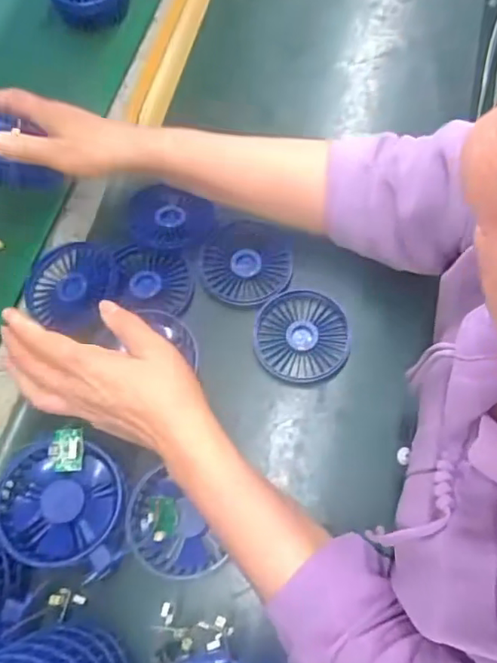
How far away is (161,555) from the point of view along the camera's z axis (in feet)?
1.46

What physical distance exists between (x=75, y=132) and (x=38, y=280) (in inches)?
5.64

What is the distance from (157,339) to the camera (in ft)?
1.33

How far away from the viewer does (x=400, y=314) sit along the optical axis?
1.844ft

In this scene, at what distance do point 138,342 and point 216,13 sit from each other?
43.8cm

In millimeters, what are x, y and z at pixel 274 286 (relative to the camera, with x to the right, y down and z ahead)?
(25, -41, 524)

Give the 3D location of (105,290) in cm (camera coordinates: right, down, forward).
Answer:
(-12.9, -3.7, 52.5)

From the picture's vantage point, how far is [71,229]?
0.57 metres

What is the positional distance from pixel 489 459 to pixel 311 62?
1.783 ft

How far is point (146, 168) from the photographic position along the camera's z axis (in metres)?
0.49

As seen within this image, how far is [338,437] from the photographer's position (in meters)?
0.49

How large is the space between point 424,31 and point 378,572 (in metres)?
0.59

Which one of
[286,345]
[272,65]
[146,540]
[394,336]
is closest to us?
[146,540]

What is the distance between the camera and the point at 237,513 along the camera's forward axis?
0.38m

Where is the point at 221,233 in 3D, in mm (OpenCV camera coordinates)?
(-26, -96, 559)

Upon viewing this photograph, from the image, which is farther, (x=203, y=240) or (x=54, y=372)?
(x=203, y=240)

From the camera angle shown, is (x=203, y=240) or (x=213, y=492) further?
(x=203, y=240)

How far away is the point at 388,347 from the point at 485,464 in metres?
0.35

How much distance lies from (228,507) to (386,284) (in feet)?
0.95

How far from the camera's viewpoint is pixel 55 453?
0.43 meters

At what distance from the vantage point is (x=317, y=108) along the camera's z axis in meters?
0.61

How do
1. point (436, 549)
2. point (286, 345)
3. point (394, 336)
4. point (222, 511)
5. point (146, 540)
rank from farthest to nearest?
point (394, 336)
point (286, 345)
point (146, 540)
point (222, 511)
point (436, 549)

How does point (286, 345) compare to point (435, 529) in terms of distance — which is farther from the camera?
point (286, 345)
